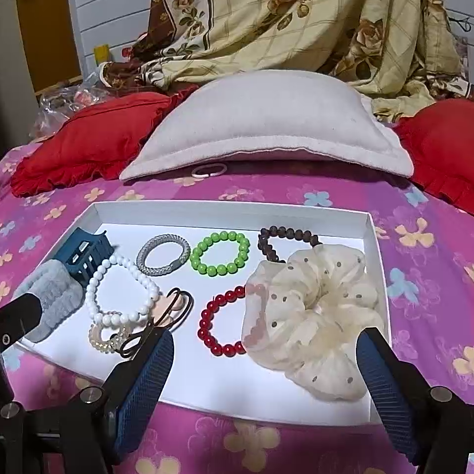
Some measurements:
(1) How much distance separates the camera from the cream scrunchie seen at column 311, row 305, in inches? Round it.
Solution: Looks like 9 in.
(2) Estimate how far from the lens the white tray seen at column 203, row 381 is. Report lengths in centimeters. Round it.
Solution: Estimated at 21 cm.
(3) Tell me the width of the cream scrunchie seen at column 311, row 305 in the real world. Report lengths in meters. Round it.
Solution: Around 0.10 m, I'd say.
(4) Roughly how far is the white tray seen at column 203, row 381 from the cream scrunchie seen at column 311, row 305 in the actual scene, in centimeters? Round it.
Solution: Looks like 10 cm.
